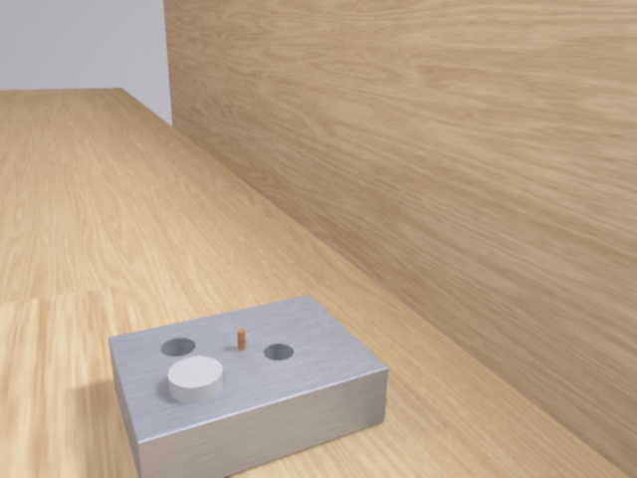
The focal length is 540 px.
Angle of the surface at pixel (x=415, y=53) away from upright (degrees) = 0
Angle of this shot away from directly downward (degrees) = 69
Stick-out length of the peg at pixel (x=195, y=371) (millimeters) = 8
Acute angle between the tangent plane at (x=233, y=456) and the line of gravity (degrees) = 0
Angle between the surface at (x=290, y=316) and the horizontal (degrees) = 0
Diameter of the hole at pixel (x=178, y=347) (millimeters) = 18
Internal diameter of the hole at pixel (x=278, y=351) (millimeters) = 15
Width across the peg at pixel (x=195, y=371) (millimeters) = 24
